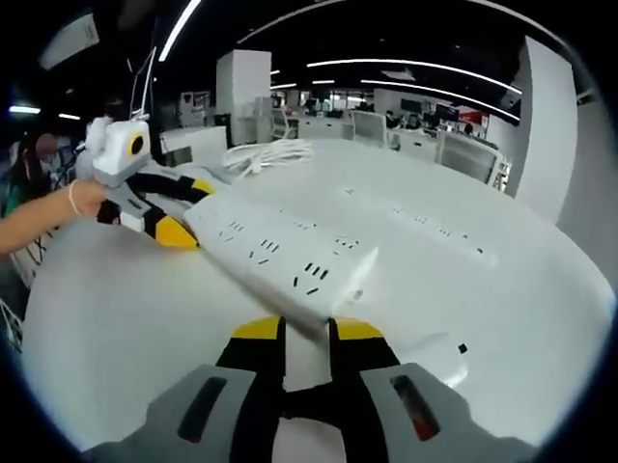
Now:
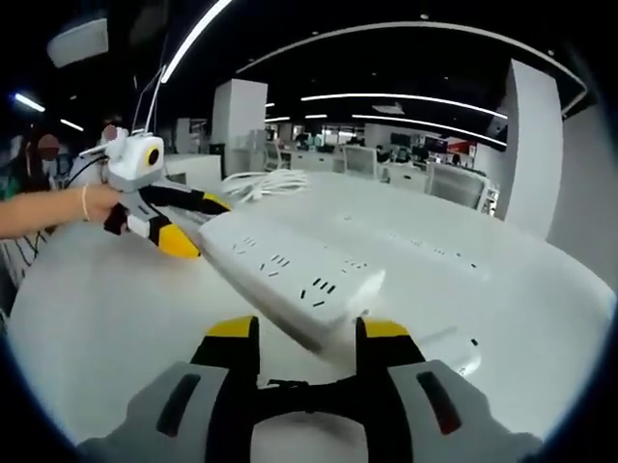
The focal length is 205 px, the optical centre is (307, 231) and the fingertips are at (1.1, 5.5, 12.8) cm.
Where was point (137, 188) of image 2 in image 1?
[123, 180]
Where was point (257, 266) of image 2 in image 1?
[246, 254]
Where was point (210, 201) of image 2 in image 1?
[198, 189]
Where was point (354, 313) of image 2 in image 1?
[349, 299]
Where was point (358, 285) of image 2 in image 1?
[352, 269]
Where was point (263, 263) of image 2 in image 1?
[251, 250]
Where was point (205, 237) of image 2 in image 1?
[190, 224]
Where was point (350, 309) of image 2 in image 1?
[344, 294]
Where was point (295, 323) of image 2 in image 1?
[291, 312]
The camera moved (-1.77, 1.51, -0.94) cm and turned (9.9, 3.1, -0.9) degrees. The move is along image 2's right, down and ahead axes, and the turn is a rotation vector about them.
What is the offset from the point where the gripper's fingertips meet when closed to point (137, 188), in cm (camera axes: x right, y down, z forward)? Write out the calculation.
Same point in image 1: (123, 180)
Lens distortion: too large to triangulate
Depth ~ 19.3 cm
Right of the camera ~ -22.1 cm
Down from the camera ~ -5.6 cm
From the fingertips = (right, down, depth) - fingertips = (-22.1, -5.6, 19.3) - (1.1, 5.5, 12.8) = (-23.2, -11.1, 6.5) cm
Between the fingers? no
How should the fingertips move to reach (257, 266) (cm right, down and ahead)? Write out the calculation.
Same point in image 1: (246, 254)
Lens distortion: small
Without the rotation = (246, 254) rotated by (-9.9, -3.1, 0.9) degrees = (231, 291)
Parallax in x = 231 - 257 = -26 px
Pixels from centre = 231 - 307 = -76 px
Depth = (focal length * move right - pixels from centre * move ahead) / parallax = (205 * (-1.77) - (-76) * (-0.94)) / (-26) = (-362.85 - 71.44) / (-26) = -434.29 / (-26) = 16.7 cm
Right of the camera ~ -4.2 cm
Down from the camera ~ 3.0 cm
From the fingertips = (right, down, depth) - fingertips = (-4.2, 3.0, 16.7) - (1.1, 5.5, 12.8) = (-5.3, -2.5, 3.9) cm
Between the fingers? no
